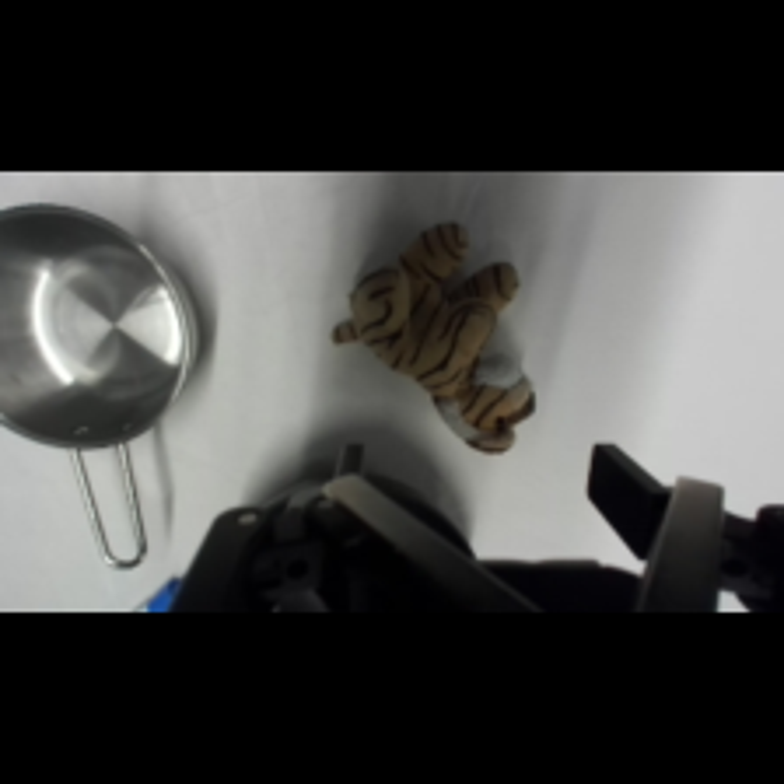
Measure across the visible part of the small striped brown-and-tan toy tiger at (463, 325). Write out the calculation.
Physical span ≈ 9.1 cm
Endpoints: (419, 384), (510, 264)
Span in the image = √((510 − 419)² + (384 − 264)²) = 151 px
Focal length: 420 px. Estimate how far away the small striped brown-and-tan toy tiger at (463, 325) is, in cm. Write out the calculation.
Distance from the camera = focal length × physical span ÷ span in the image = 420 × 9.1 ÷ 151 = 25.3 cm
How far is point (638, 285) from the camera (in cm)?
29.4
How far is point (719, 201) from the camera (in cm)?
28.4
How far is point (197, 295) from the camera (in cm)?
27.8
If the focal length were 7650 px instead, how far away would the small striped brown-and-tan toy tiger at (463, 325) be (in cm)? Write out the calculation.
Distance from the camera = focal length × physical span ÷ span in the image = 7650 × 9.1 ÷ 151 = 461.0 cm
